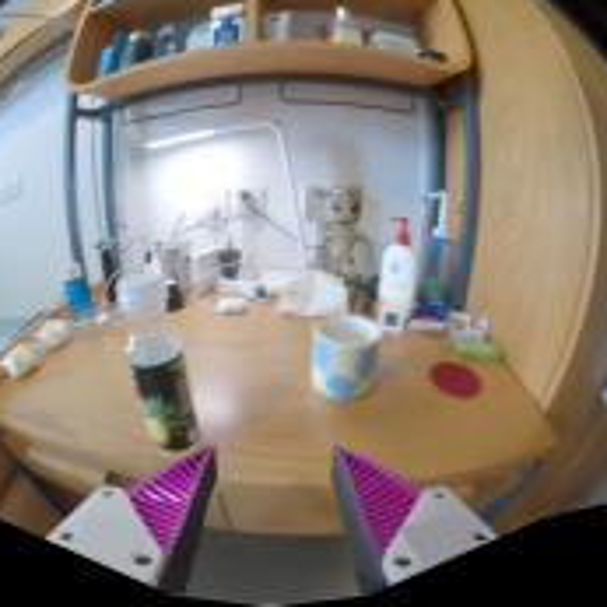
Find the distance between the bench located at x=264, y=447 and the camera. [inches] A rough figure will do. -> 11 inches
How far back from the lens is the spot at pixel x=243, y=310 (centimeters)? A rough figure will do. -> 61 centimeters
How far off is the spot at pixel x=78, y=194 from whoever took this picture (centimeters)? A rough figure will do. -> 70 centimeters
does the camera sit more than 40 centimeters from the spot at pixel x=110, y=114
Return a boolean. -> True
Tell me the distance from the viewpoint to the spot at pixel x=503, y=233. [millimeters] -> 457 millimeters
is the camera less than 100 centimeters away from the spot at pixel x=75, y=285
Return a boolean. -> True
